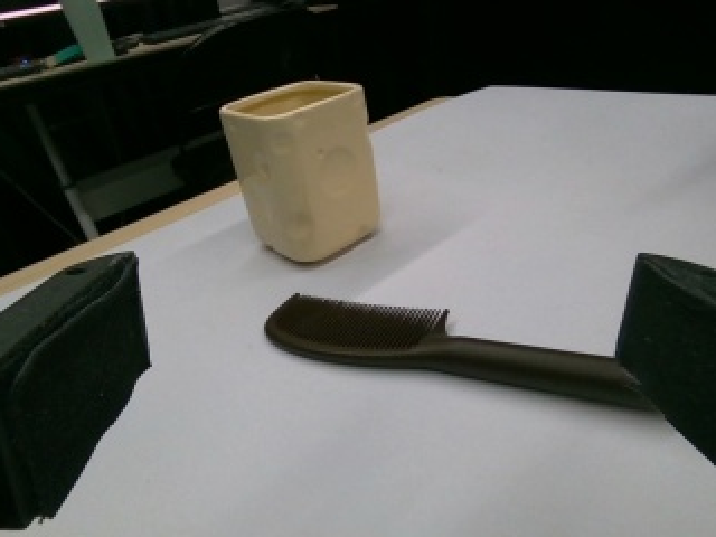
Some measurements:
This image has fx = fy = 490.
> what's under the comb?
A white tabletop or sheet
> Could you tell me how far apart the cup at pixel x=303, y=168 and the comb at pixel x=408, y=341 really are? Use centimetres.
13.1 cm
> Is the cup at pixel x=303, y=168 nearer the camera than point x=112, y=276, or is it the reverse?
point x=112, y=276
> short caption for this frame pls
Gripper over a comb near a yellow cup
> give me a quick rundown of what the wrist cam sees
A dark comb lies on a white surface between two black gripper fingers, with its handle reaching the right finger. Behind it stands a pale yellow squarish cup with round dents in its sides. The background is dark, with part of another table or shelf at the upper left.
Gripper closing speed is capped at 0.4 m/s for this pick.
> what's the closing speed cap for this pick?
0.4 m/s
